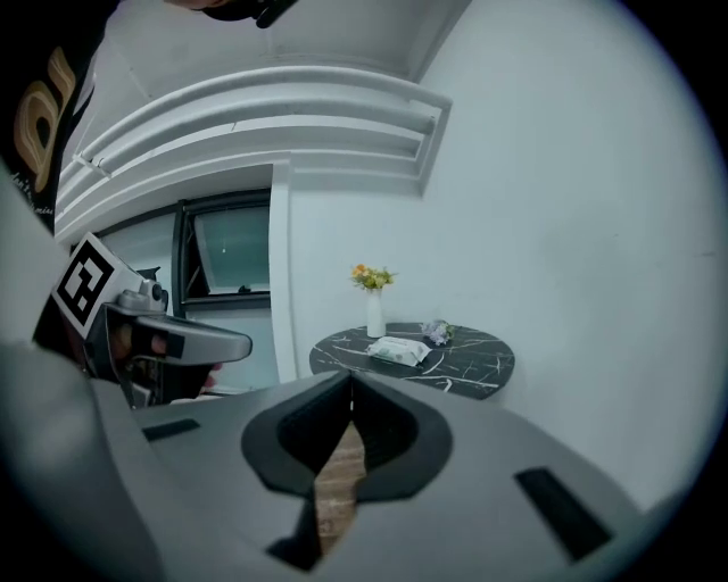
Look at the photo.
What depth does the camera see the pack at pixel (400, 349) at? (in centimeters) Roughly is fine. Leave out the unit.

52

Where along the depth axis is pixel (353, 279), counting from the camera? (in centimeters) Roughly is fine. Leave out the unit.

79

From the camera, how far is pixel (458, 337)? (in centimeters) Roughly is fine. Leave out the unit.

69

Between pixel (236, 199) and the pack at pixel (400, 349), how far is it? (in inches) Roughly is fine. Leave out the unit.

61

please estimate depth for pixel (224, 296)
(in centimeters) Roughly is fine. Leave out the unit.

116

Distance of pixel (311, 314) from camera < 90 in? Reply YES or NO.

YES

